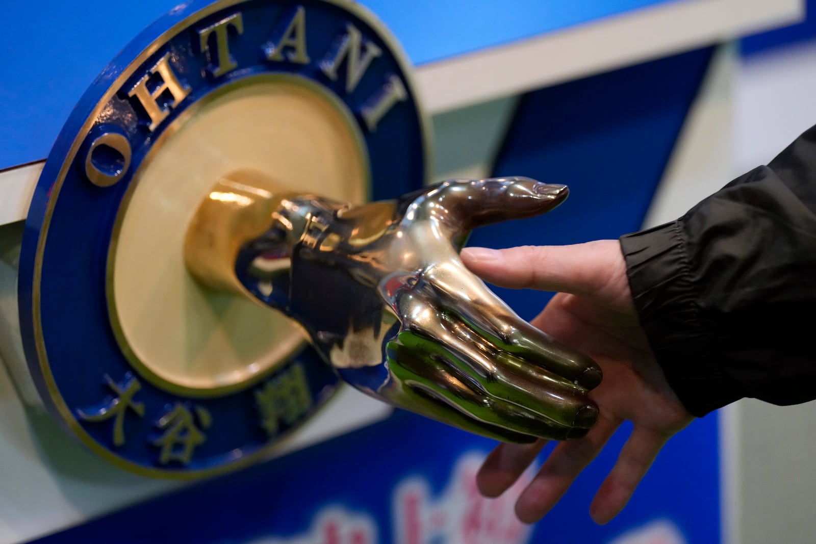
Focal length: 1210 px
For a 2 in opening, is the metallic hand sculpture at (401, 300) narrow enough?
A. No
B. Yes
A
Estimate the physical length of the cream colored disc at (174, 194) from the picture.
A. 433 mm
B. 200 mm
B
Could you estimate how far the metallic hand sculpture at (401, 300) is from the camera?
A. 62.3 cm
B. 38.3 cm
A
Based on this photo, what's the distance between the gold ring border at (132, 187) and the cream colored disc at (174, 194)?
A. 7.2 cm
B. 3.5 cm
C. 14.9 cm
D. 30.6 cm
B
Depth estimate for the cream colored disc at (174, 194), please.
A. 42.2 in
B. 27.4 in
B
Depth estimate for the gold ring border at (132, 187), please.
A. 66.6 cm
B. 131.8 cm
A
